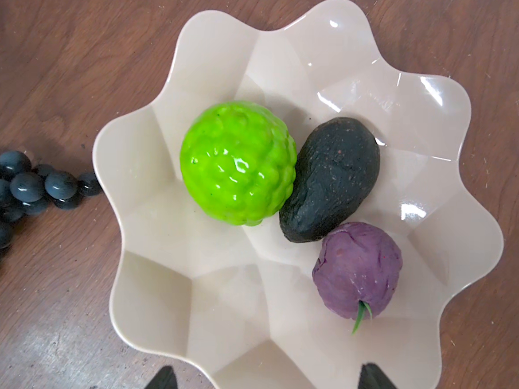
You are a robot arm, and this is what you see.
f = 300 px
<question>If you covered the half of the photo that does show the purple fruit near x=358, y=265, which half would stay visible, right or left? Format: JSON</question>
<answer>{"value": "left"}</answer>
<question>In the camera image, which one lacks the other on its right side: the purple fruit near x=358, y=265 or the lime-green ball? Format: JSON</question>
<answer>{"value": "the purple fruit"}</answer>
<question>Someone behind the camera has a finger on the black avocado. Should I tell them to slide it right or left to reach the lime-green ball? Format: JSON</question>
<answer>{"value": "left"}</answer>
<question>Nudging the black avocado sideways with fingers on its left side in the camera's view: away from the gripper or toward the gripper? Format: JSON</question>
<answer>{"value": "away from the gripper"}</answer>
